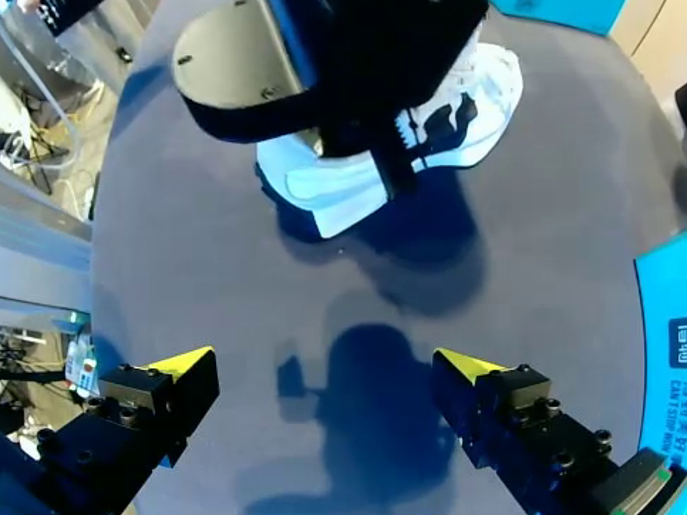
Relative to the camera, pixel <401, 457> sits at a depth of 214 mm.
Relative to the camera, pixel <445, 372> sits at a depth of 102 mm.
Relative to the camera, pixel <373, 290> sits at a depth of 246 mm.
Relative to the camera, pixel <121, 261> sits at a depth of 272 mm.
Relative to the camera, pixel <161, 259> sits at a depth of 268 mm.
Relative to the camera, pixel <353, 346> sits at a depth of 238 mm.
